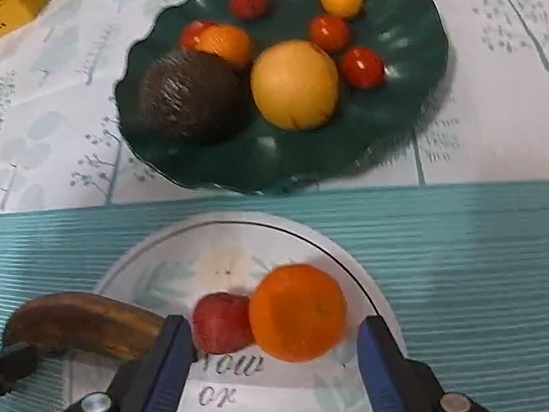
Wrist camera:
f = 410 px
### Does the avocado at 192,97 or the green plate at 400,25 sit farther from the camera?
The green plate.

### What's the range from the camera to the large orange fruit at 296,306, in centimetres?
17.1 cm.

